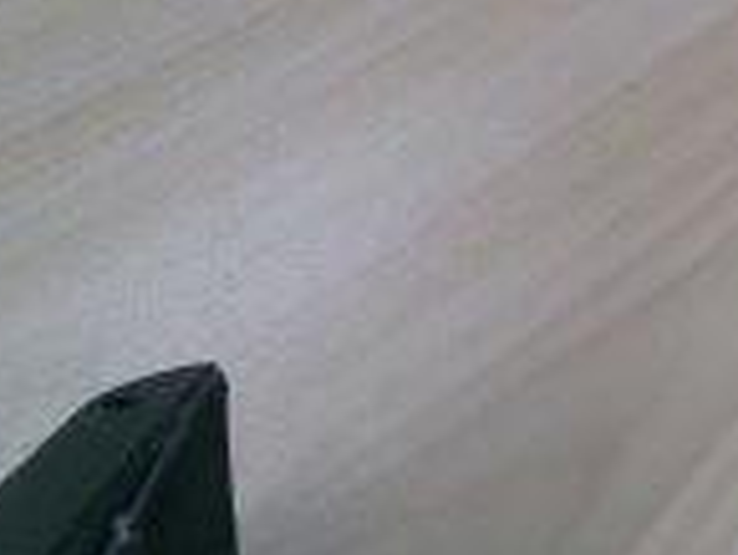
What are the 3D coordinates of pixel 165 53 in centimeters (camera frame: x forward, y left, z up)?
(15.2, 2.6, 2.9)

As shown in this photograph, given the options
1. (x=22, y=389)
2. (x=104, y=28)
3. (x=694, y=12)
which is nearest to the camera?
(x=22, y=389)

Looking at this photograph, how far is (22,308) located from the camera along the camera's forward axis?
132mm

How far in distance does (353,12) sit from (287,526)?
75mm

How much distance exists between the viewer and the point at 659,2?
175mm

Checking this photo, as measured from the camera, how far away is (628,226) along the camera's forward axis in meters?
0.155

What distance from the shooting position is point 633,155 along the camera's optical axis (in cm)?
16.0

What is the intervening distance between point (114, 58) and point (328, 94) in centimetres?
2.8

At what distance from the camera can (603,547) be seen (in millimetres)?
133

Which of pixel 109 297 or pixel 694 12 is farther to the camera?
pixel 694 12

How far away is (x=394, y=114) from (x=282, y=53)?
0.017m

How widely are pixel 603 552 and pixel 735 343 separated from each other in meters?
0.038

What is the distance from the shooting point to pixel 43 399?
5.05 inches

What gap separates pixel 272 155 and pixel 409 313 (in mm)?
28

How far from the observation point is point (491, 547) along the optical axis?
5.12 inches

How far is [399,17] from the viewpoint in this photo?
163 mm

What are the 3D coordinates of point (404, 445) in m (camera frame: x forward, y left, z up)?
(0.134, -0.005, -0.020)

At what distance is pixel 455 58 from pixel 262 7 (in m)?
0.028

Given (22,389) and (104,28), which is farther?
(104,28)

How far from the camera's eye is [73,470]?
0.261ft

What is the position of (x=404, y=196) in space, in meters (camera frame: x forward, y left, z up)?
(0.149, -0.005, 0.011)

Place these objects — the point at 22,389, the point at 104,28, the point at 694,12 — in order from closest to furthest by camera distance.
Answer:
1. the point at 22,389
2. the point at 104,28
3. the point at 694,12

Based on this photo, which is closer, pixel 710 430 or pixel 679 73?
pixel 710 430
